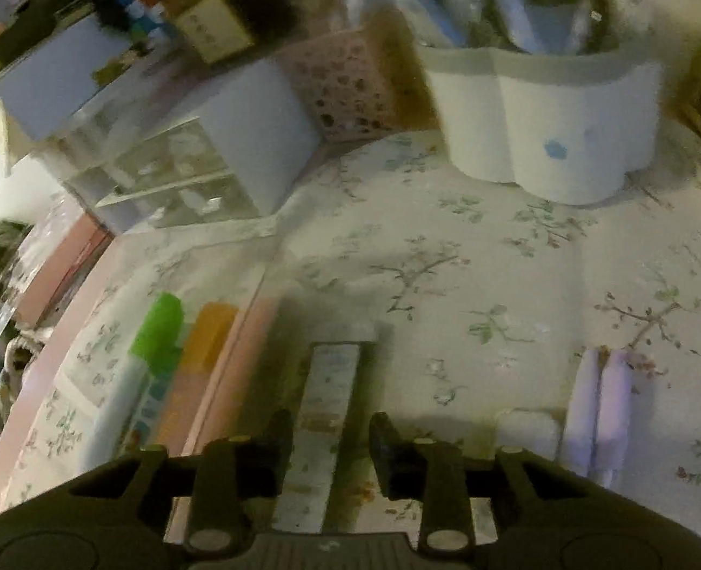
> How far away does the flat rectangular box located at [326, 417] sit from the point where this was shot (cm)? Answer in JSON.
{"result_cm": 17.2}
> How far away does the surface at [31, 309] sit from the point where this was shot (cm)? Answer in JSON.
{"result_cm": 45.6}
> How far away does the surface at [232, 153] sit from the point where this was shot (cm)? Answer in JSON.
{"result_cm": 25.2}
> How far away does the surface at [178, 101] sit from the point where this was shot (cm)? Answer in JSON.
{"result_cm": 28.0}
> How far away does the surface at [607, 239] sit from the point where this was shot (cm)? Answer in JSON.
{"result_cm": 17.8}
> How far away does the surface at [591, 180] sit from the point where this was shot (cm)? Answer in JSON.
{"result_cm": 18.0}
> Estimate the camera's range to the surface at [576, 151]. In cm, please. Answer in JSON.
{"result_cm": 16.9}
